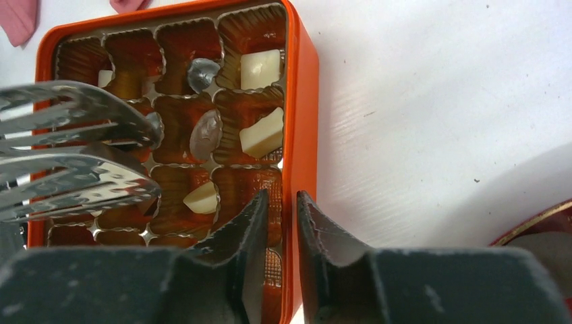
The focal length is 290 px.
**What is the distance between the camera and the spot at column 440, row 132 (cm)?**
~17.3 centimetres

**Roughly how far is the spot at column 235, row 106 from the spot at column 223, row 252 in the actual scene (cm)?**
~12.6 centimetres

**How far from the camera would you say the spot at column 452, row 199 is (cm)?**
~16.9 centimetres

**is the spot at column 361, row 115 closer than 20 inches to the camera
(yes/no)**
yes

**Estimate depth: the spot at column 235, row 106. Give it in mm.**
~184 millimetres

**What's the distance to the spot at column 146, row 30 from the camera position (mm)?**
~181 millimetres

